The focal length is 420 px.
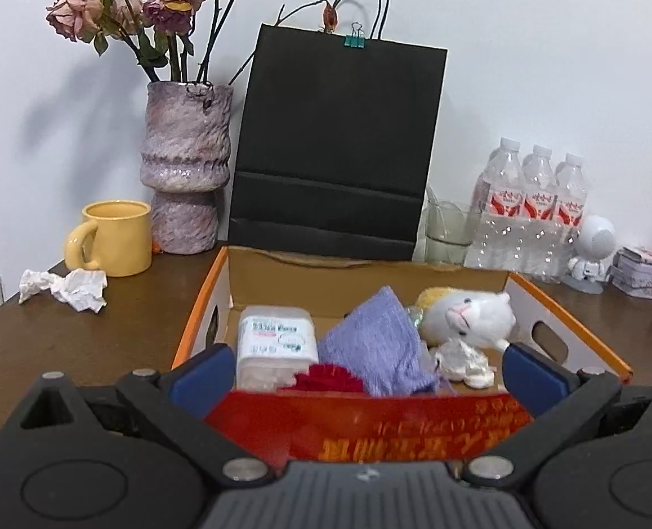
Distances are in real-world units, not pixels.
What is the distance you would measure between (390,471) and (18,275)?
954 millimetres

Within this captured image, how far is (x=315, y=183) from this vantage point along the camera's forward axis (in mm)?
550

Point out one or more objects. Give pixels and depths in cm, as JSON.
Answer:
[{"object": "cardboard box", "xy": [372, 424], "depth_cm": 23.9}, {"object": "black paper bag", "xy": [338, 148], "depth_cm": 53.5}, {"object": "white cotton-swab tub", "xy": [275, 345], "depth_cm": 32.0}, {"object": "plush sheep", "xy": [470, 317], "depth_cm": 32.8}, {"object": "lilac cloth", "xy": [380, 351], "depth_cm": 31.2}, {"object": "yellow mug", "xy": [113, 247], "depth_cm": 47.3}]

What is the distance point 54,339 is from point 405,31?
626 millimetres

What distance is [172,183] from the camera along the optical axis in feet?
1.750

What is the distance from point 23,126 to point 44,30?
0.188 m

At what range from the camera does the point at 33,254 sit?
71.4 cm

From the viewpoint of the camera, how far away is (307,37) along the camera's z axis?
0.496 metres

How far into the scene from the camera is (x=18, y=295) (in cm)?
39.8

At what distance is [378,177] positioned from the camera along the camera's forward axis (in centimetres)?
54.2

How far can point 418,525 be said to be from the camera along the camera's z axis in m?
0.048

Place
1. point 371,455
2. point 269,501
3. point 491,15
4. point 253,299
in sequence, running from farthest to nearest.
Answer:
1. point 491,15
2. point 253,299
3. point 371,455
4. point 269,501

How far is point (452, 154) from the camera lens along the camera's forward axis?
0.645 m

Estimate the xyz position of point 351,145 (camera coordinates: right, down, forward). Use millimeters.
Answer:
(32, -155, 533)

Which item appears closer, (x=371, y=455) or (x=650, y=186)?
(x=371, y=455)

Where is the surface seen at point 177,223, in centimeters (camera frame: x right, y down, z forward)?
(-21.3, -5.6, 57.1)

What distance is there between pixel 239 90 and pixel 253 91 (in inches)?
4.30

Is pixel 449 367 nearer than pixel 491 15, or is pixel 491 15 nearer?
pixel 449 367
